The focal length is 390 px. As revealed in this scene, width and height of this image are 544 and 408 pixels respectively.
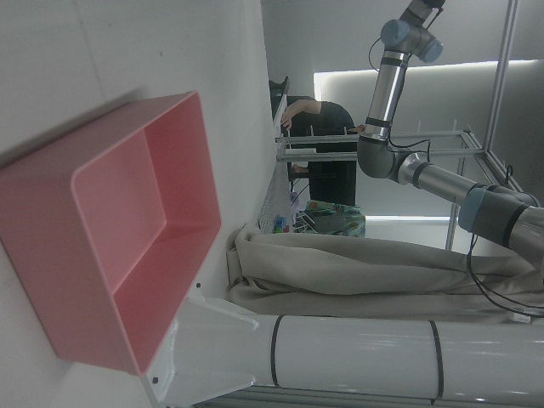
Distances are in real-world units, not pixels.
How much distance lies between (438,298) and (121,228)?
0.812 metres

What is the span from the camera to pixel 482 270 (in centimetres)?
104.2

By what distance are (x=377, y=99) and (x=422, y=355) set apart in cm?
85.3

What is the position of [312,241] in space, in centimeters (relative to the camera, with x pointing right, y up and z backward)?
(10.9, -11.2, -110.5)

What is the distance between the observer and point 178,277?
1.836 feet

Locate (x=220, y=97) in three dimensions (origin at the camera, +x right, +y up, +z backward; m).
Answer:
(-0.139, 0.273, -1.020)

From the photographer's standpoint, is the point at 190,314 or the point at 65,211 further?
the point at 190,314

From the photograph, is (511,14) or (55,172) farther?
(511,14)

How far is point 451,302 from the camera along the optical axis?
1.003 meters

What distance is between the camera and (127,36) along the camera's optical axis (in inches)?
22.77

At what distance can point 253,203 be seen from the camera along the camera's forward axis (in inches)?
54.45

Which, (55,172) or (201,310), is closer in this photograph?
(55,172)

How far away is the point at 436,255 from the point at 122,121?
0.908 m

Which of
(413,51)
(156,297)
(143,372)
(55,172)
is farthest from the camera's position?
(413,51)

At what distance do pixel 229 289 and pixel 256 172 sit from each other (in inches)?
19.30

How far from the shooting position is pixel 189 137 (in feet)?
2.020

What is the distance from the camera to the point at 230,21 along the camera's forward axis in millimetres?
1111

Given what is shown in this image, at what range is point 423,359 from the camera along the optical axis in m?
0.607

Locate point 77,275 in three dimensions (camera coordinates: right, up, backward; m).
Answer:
(-0.179, -0.067, -0.357)

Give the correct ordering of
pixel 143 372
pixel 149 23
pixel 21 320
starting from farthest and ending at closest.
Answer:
pixel 149 23 → pixel 143 372 → pixel 21 320

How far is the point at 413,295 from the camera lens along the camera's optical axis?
3.365 ft

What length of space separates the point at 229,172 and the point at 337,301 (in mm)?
452

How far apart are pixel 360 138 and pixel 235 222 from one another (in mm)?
510
